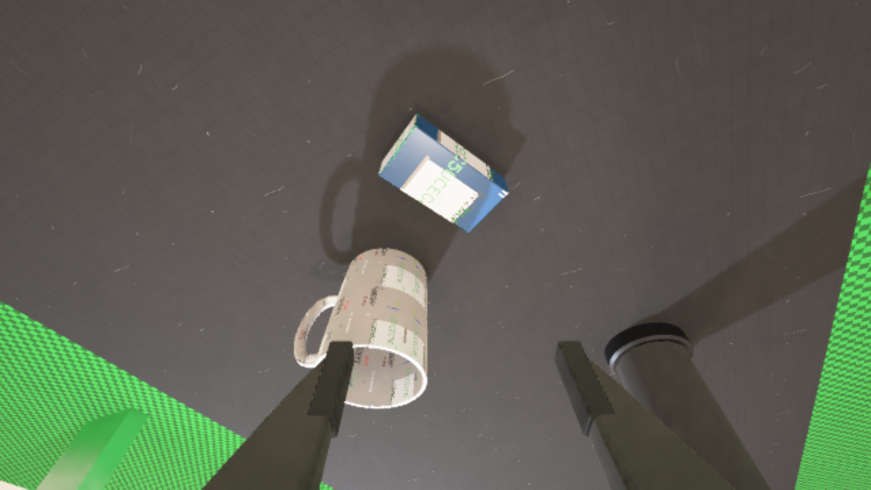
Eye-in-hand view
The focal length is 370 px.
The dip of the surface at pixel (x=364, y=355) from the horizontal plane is 88°.
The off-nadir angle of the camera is 39°.
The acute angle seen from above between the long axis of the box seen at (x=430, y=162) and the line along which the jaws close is 36°.
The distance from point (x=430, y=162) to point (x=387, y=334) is 13 centimeters.
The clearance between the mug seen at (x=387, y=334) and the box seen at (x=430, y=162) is 7 centimeters.
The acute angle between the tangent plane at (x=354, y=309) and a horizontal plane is 88°.
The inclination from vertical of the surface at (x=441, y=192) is 90°.
